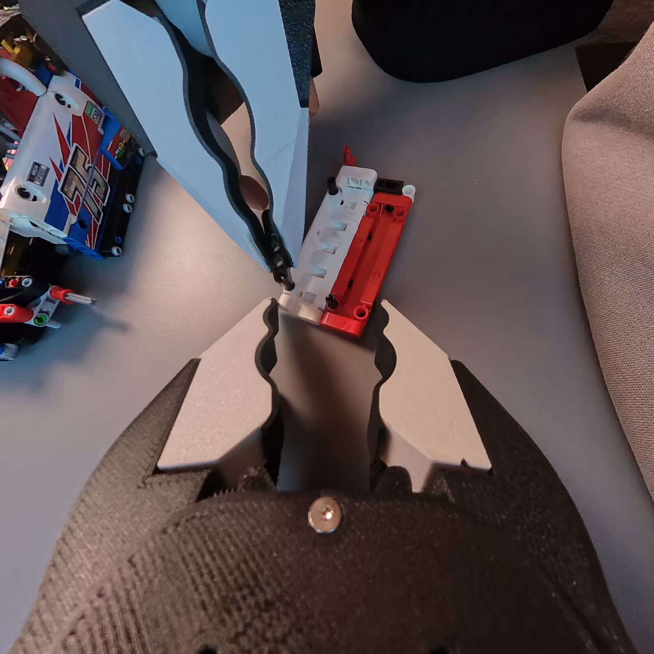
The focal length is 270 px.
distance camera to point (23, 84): 5.7 in
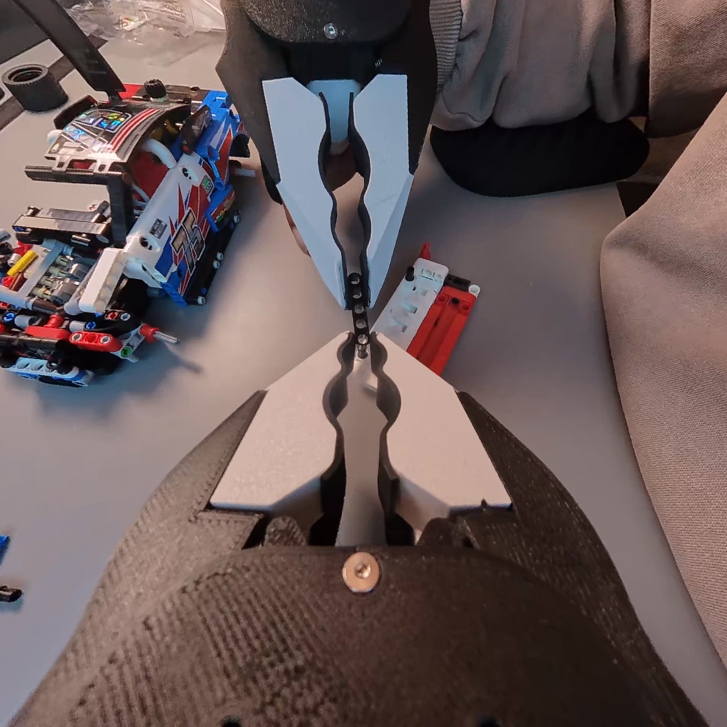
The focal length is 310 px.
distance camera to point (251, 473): 2.8 in
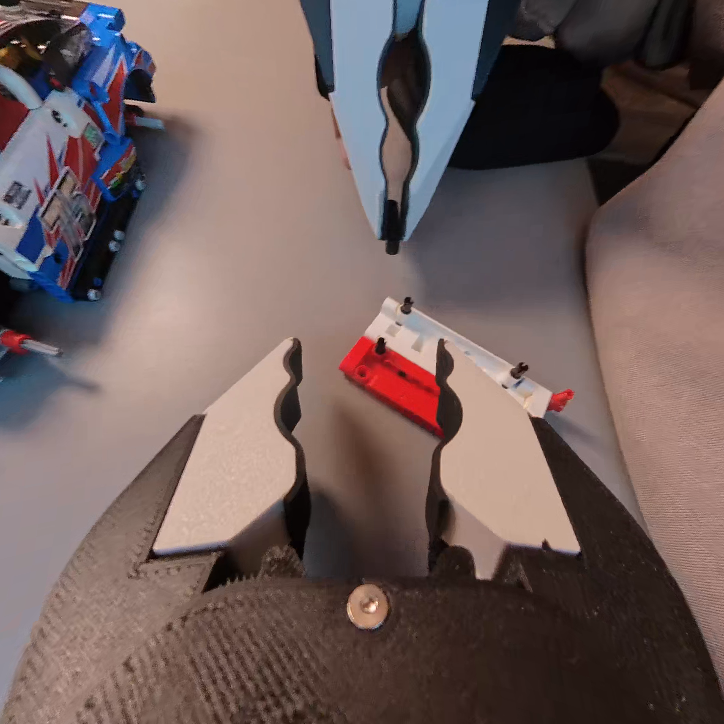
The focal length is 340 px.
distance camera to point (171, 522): 2.6 in
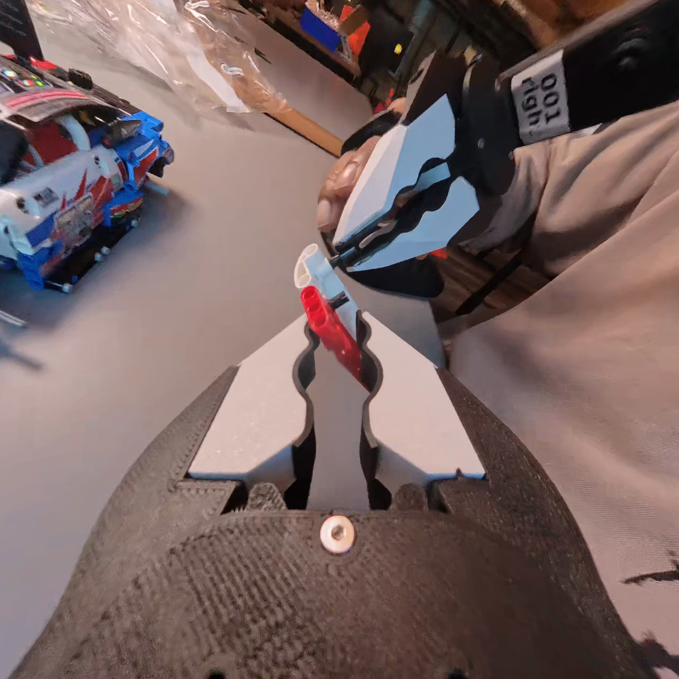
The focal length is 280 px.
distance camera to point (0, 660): 3.5 in
